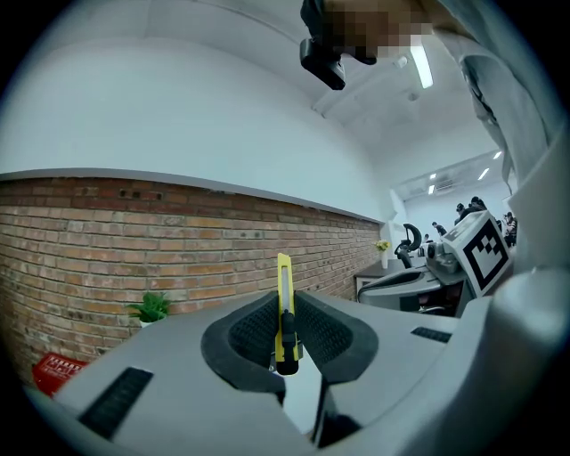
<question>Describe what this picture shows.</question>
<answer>A fisheye view shows a dark gripper holding a yellow utility knife over a grey table, with a brick and white wall behind it and an office-like space to the right.</answer>
<question>How far does the camera sit from the knife at column 283, row 314? Measure in cm. Digits only.</question>
<answer>10.2</answer>
<question>Guess how far point column 385, row 129 is from the lens. Measure in cm. Digits only.</question>
<answer>224.3</answer>
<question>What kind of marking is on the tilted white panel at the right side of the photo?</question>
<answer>A black-and-white square fiducial marker</answer>
<question>Determine whether point column 301, row 311 is positioned farther from the camera than point column 352, row 262. Write 1 for yes and 0 for no.</question>
<answer>0</answer>
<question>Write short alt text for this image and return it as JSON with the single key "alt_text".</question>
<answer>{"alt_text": "Wide-angle view of a black gripper holding a yellow box cutter above a grey table near a brick wall"}</answer>
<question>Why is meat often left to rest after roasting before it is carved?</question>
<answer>Resting helps the meat keep more of its juices when it is cut.</answer>
